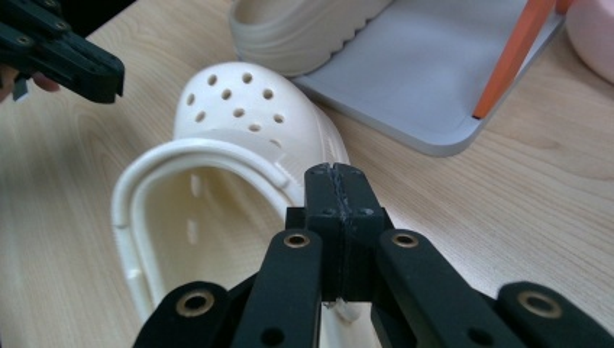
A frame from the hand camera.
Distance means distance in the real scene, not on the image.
> Measure how far the point at (67, 213) and the point at (400, 138) are from each other.
290 millimeters
> the depth at the point at (252, 52)?
245 millimeters
> From the viewpoint of this shot, is the point at (539, 44) under 90 millimeters away? Return a boolean.
false
> How far off is the point at (67, 213) from whoever took this picture?
278 millimeters
> Of the two, the point at (375, 238) and the point at (571, 290), which is closest to the camera?
the point at (375, 238)
> Let me know the depth of the point at (242, 99).
188 millimeters
> Please compute the straight-line distance between the point at (571, 290) and the point at (252, 52).
244 millimeters
> In the actual world, the point at (539, 44) is how far from the point at (375, 238)?
219 millimeters
